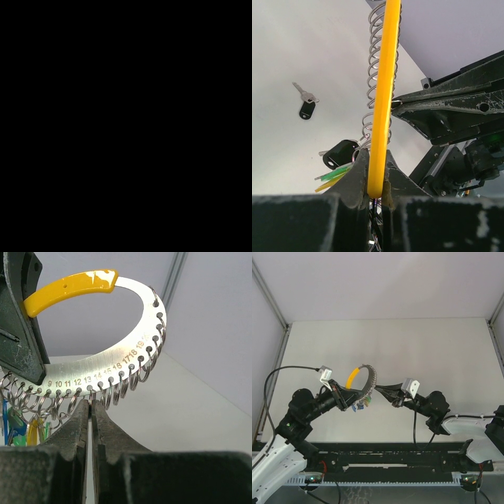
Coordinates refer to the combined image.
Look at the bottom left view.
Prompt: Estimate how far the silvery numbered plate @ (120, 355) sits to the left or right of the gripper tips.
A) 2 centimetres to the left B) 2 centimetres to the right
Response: B

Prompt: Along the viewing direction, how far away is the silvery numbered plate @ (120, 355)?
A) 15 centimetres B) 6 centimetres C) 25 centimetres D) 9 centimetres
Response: A

